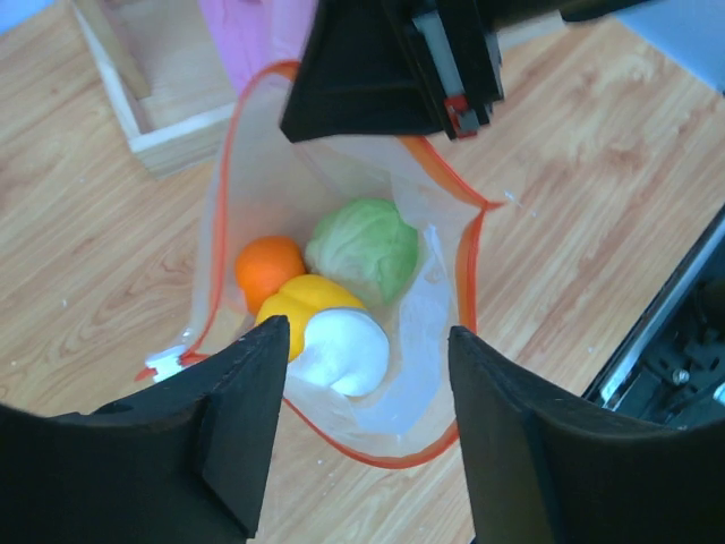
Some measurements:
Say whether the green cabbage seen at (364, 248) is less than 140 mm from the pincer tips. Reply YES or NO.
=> NO.
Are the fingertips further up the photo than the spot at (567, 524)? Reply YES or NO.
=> YES.
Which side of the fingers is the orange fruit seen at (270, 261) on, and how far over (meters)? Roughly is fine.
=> 0.08 m left.
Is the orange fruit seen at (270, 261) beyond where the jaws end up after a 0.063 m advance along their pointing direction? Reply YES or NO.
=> YES.
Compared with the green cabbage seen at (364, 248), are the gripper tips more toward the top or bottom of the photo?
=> Bottom.
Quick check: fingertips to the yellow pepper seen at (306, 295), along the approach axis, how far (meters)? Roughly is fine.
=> 0.11 m.
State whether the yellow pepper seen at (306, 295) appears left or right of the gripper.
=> Left.
